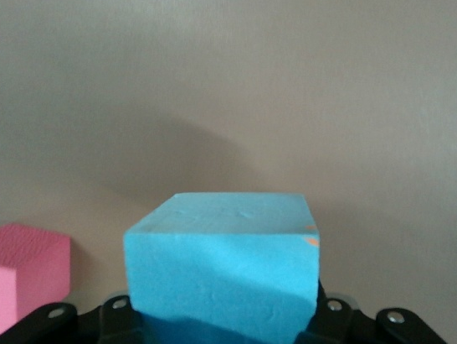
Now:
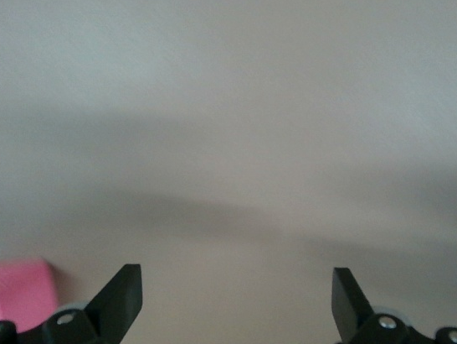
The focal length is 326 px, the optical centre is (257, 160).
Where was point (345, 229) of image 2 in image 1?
[388, 290]
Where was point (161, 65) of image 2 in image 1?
[246, 61]
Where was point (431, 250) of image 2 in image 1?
out of view
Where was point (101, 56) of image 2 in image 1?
[181, 31]
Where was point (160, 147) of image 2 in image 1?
[218, 151]
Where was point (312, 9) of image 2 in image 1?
[439, 51]
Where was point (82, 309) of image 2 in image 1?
on the gripper
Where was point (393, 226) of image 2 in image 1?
[440, 302]
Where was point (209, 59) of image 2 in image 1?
[303, 72]
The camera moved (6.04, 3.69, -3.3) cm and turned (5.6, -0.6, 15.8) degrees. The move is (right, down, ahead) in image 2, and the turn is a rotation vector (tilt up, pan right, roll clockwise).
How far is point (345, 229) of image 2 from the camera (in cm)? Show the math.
Same point in image 1: (388, 290)
Lens distortion: small
Without the rotation = (388, 290) rotated by (-5.6, 0.6, -15.8) degrees = (434, 285)
Disparity in x = 434 − 345 = 89 px
Pixels from centre = 434 − 257 = 177 px
Depth = (focal length × move right − pixels from centre × move ahead) ÷ disparity = (326 × 6.04 − 177 × (-3.3)) ÷ 89 = (1969.04 − (-584.1)) ÷ 89 = 2553.14 ÷ 89 = 28.7 cm
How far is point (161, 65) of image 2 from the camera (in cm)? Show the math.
Same point in image 1: (246, 61)
Lens distortion: small
Without the rotation = (246, 61) rotated by (-5.6, 0.6, -15.8) degrees = (228, 101)
Disparity in x = 228 − 161 = 67 px
Pixels from centre = 228 − 257 = -29 px
Depth = (focal length × move right − pixels from centre × move ahead) ÷ disparity = (326 × 6.04 − (-29) × (-3.3)) ÷ 67 = (1969.04 − 95.7) ÷ 67 = 1873.34 ÷ 67 = 28.0 cm
